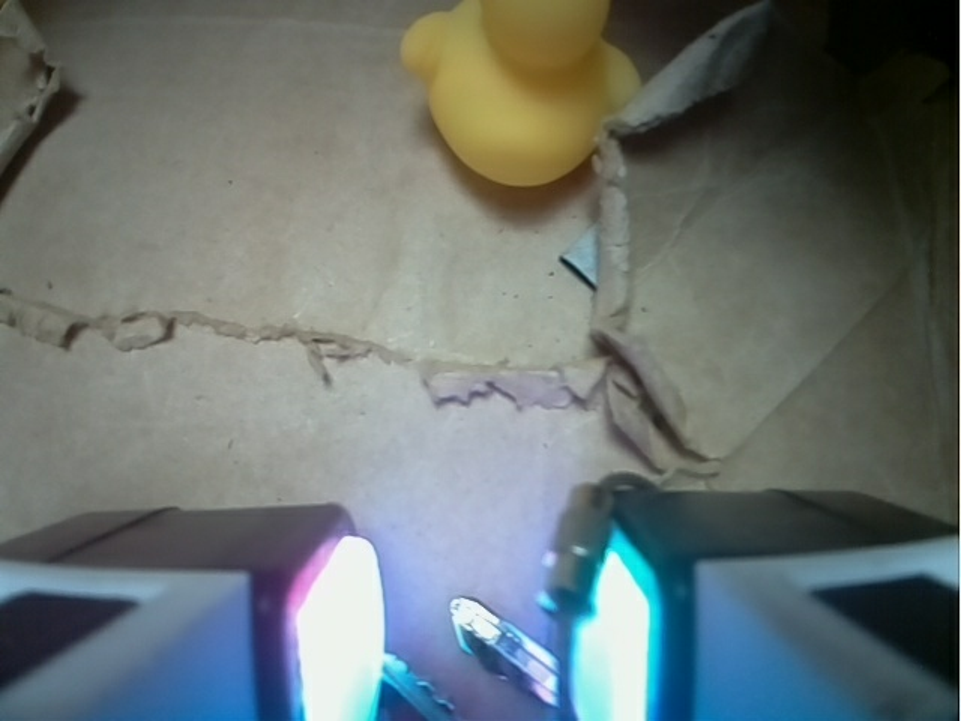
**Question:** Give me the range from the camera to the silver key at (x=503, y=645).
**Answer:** approx. 63 millimeters

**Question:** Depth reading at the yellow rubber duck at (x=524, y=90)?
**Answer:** approx. 69 millimeters

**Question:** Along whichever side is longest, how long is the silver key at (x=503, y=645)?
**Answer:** approx. 17 millimeters

